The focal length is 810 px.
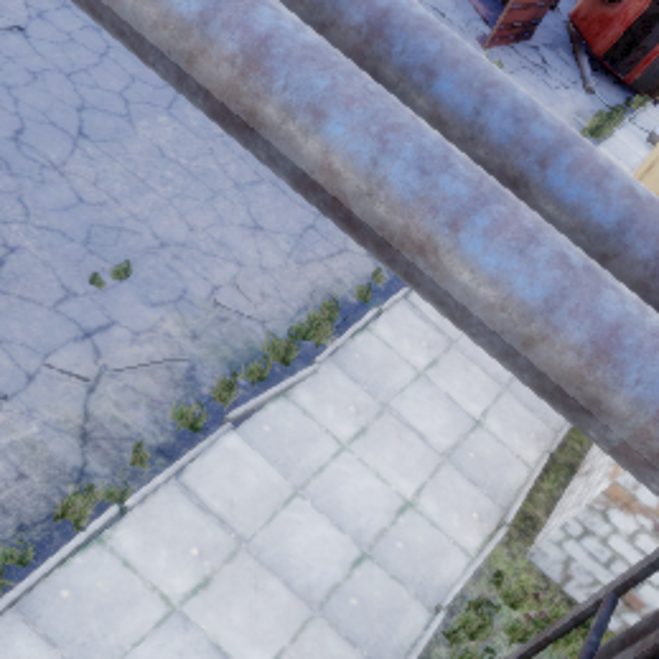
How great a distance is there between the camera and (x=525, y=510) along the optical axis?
33.1 feet

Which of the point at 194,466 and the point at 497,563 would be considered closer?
the point at 194,466

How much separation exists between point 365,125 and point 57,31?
1101cm

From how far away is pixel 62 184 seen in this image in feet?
35.1

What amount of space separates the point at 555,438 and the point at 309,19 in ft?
26.4

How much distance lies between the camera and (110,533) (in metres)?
7.61

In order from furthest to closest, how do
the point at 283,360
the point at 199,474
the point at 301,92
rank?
the point at 283,360 > the point at 199,474 > the point at 301,92

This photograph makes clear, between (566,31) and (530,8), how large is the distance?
4021mm

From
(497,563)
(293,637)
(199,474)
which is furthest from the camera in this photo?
(497,563)

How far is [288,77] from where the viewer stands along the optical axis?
3.53m

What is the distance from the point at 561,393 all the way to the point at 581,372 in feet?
0.46

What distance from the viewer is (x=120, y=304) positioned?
9.70 m

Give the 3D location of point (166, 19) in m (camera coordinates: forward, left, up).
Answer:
(3.67, 0.68, 1.28)

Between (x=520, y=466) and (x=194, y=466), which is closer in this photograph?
(x=194, y=466)

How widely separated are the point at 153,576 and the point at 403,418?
400 cm

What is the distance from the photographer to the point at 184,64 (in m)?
3.70

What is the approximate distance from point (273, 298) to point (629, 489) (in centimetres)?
508

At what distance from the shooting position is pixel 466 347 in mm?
11923

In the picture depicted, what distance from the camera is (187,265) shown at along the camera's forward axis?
34.9 ft

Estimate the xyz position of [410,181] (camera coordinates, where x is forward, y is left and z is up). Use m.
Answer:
(3.39, -0.34, 0.58)

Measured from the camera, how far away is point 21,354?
28.3ft

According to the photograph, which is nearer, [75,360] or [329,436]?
[75,360]

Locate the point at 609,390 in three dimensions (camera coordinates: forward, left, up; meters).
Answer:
(3.18, -1.12, -0.25)
